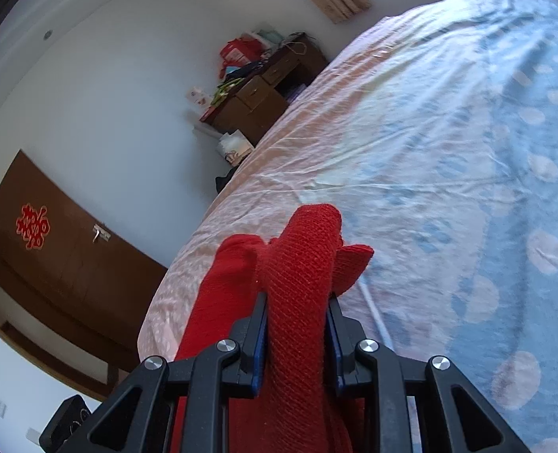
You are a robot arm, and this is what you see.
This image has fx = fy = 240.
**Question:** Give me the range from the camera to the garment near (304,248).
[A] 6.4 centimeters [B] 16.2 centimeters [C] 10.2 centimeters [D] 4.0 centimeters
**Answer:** [C]

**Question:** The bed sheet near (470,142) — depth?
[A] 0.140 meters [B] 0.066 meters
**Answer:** [A]

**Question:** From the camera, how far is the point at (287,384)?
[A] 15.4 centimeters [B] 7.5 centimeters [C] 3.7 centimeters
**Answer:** [B]

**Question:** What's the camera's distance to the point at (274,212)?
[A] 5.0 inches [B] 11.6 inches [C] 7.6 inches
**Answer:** [B]

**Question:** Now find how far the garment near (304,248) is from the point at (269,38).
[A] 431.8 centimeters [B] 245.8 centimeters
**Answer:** [B]

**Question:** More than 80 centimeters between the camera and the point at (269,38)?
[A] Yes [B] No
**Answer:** [A]

